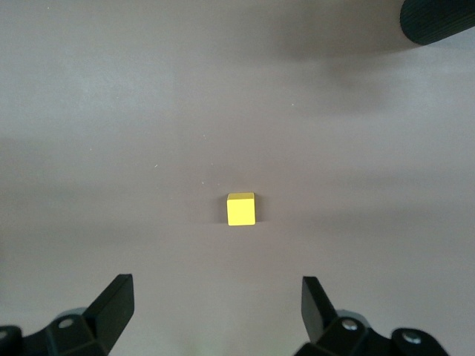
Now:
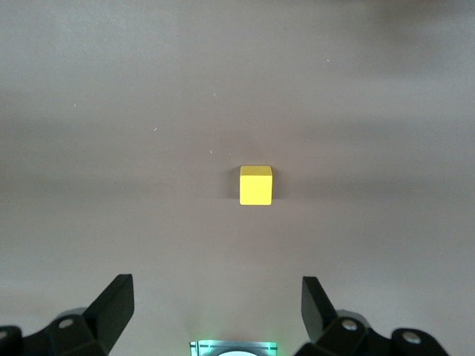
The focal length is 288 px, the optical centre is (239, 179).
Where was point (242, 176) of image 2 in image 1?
[229, 200]
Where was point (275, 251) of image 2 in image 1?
[264, 271]
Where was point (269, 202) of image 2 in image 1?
[253, 222]
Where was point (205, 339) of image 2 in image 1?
out of view
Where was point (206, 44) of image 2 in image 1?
[196, 97]
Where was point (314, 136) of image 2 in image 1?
[288, 165]
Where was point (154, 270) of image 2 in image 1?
[155, 294]
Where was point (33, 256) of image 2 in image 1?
[46, 286]
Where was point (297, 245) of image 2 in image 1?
[283, 264]
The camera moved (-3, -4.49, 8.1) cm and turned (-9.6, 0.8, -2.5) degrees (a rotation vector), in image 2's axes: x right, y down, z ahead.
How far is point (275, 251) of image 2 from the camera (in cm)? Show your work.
Same point in image 1: (264, 271)
Lens distortion: small
Corrected for the turn = (264, 271) rotated by (9.6, -0.8, 2.5) degrees = (256, 221)
Disparity in y = 221 − 251 = -30 px
Pixels from centre = 221 − 179 = 42 px
Depth = (focal length × move down − pixels from centre × move ahead) ÷ disparity = (288 × (-4.49) − 42 × 8.1) ÷ (-30) = (-1293.12 − 340.2) ÷ (-30) = -1633.32 ÷ (-30) = 54.4 cm
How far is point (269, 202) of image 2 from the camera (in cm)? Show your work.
Same point in image 1: (253, 222)
Lens distortion: small
Corrected for the turn = (253, 222) rotated by (9.6, -0.8, 2.5) degrees = (248, 174)
Disparity in y = 174 − 202 = -28 px
Pixels from centre = 174 − 179 = -5 px
Depth = (focal length × move down − pixels from centre × move ahead) ÷ disparity = (288 × (-4.49) − (-5) × 8.1) ÷ (-28) = (-1293.12 − (-40.5)) ÷ (-28) = -1252.62 ÷ (-28) = 44.7 cm
